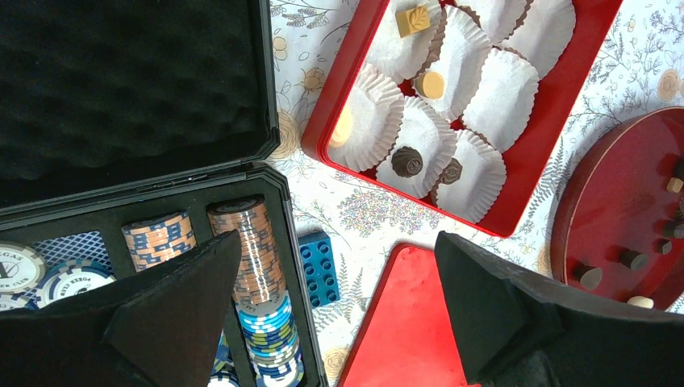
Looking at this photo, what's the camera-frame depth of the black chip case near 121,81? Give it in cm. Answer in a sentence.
I'd estimate 18.0 cm.

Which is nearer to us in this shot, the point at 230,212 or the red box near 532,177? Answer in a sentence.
That would be the point at 230,212.

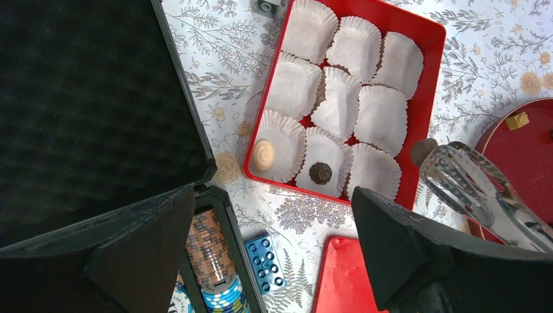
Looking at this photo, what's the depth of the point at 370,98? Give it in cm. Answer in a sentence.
I'd estimate 38.3 cm.

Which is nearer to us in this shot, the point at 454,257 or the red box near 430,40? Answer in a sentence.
That would be the point at 454,257.

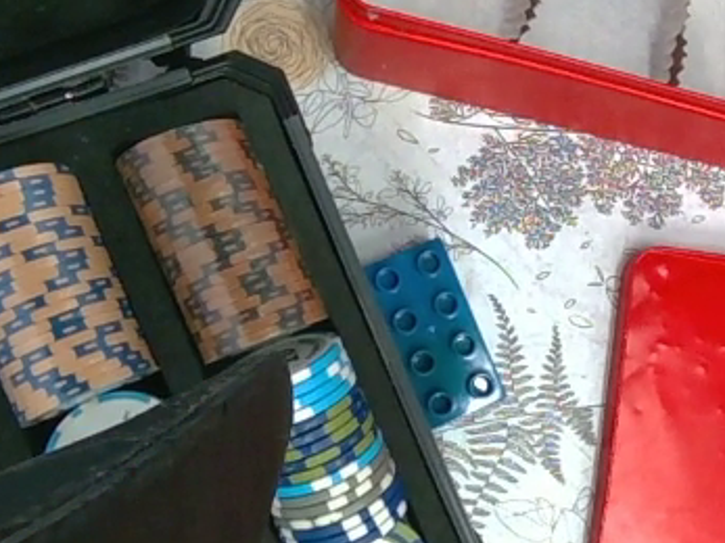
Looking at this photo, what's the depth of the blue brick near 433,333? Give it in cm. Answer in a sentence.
I'd estimate 32.5 cm.

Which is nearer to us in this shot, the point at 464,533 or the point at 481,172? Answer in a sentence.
That would be the point at 464,533.

